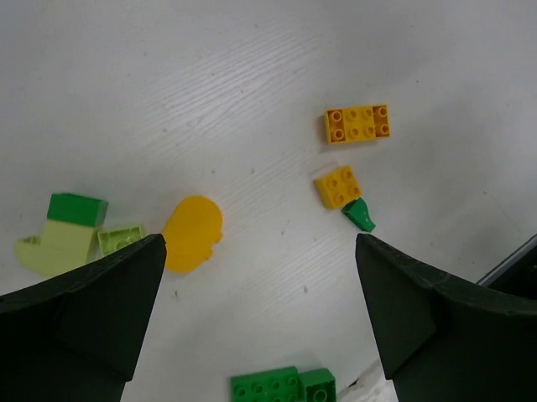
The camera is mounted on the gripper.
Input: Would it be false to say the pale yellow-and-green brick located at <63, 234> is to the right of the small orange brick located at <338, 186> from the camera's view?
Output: Yes.
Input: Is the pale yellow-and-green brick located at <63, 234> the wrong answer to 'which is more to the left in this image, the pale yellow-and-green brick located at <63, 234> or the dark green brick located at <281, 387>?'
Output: No.
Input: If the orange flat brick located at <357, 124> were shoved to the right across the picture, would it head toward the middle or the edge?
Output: The edge.
